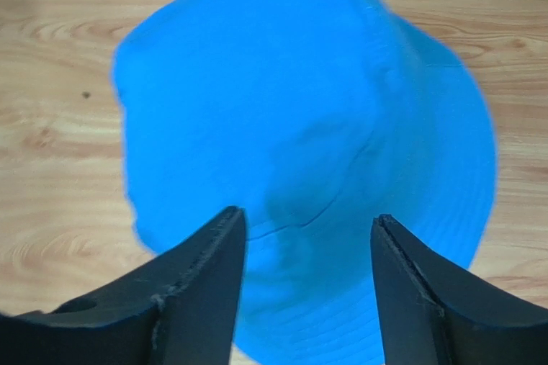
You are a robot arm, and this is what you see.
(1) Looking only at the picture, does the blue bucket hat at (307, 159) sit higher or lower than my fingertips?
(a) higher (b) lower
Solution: (a)
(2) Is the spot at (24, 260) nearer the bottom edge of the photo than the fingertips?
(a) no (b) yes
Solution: (b)
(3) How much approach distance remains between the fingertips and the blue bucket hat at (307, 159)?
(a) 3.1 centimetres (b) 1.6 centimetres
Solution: (a)
